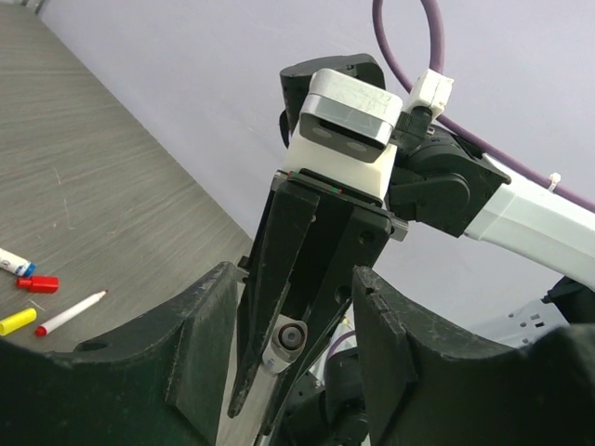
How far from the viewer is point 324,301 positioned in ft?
0.69

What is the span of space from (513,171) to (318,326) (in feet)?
0.72

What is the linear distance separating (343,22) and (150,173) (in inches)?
14.74

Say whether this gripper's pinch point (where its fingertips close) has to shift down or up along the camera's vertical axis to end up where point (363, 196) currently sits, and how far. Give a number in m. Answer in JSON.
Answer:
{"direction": "up", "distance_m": 0.033}

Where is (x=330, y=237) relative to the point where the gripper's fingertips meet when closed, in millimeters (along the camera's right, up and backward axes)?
(19, 11, -67)

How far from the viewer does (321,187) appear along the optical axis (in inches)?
8.33

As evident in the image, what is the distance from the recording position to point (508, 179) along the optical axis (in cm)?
28.0

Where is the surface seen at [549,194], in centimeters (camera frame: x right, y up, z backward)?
(19.1, 2.1, -30.1)

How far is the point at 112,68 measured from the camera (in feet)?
2.31

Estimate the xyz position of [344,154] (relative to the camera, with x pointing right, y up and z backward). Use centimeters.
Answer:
(2.5, 3.6, -21.3)

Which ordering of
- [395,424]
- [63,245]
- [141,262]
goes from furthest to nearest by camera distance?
[141,262] > [63,245] > [395,424]

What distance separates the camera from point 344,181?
0.22m

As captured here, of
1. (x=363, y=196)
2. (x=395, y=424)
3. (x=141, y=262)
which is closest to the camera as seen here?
(x=395, y=424)

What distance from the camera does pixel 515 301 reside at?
681mm

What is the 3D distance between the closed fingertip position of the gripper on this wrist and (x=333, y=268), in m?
0.06

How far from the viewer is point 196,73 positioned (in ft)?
2.21

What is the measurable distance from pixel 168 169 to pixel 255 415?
16.15 inches

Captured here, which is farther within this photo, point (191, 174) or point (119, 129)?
point (191, 174)

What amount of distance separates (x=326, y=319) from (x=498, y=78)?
0.53 m

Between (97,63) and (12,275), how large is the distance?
47.7cm

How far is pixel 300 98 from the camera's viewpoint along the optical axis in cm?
25.9

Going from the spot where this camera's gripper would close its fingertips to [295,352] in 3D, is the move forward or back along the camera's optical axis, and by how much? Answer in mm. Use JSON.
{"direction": "forward", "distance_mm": 57}

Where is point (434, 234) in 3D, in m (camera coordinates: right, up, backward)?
(0.233, -0.020, -0.678)

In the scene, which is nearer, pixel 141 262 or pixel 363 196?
pixel 363 196

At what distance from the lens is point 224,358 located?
120mm

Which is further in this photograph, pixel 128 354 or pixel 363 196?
pixel 363 196
